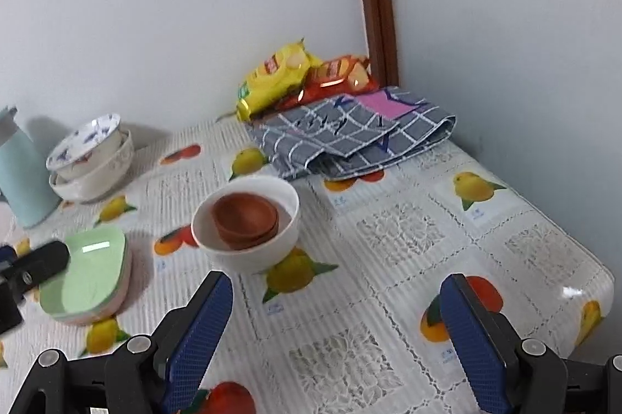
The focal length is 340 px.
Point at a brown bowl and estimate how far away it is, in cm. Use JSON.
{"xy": [245, 220], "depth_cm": 36.5}
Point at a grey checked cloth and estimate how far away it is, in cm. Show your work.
Location: (337, 138)
Edge pixels: (269, 159), (441, 108)
Size in pixels = sqrt((441 - 269)**2 + (159 - 108)**2) = 179 px
Physical size ~ 27.0 cm
Distance from the camera = focal length * physical size / size in pixels = 340 * 27.0 / 179 = 51.3 cm
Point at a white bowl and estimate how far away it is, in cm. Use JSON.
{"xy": [92, 185], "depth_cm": 47.1}
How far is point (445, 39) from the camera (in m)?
0.585
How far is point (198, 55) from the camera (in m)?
0.632
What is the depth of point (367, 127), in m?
0.511
